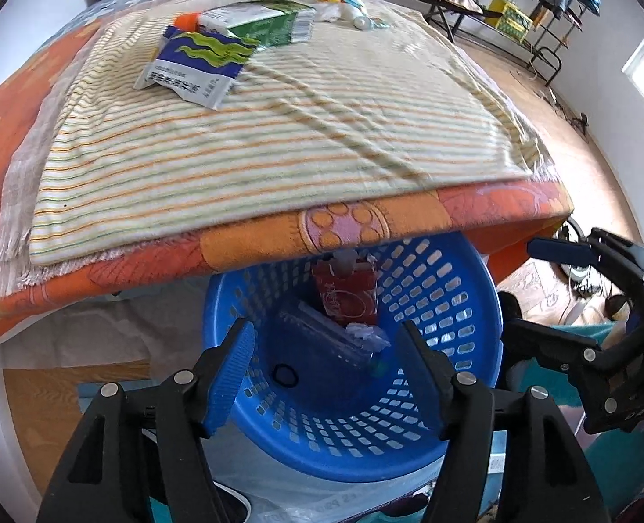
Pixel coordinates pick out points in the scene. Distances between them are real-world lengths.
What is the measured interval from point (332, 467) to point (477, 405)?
0.135 meters

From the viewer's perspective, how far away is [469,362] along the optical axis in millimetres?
220

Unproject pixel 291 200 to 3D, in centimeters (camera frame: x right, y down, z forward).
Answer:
(-1.7, -3.5, 15.0)

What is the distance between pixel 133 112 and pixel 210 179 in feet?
0.335

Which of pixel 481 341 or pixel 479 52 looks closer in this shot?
pixel 481 341

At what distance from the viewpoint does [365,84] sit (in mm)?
200

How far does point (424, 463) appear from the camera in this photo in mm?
148

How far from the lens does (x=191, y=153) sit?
0.147 metres

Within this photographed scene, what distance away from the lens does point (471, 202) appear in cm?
18.8

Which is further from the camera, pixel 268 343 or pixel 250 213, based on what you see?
pixel 268 343

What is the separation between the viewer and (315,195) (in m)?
0.155

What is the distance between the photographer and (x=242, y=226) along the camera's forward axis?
5.55 inches

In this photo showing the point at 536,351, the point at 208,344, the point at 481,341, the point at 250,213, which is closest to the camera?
the point at 536,351

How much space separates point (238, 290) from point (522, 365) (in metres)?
0.481

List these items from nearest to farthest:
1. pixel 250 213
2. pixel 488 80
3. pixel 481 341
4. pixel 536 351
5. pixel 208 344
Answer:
pixel 536 351
pixel 250 213
pixel 208 344
pixel 481 341
pixel 488 80

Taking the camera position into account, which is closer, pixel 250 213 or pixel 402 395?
pixel 250 213

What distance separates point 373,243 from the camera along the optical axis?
0.160 metres

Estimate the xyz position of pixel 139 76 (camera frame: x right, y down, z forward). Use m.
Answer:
(-0.160, -0.160, 0.153)

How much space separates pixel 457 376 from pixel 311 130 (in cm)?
16.7

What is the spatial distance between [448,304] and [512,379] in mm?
283

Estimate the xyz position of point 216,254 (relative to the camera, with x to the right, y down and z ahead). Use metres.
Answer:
(-0.055, -0.004, 0.134)

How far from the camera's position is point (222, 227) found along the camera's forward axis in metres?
0.139

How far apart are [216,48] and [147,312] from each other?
41.3 centimetres
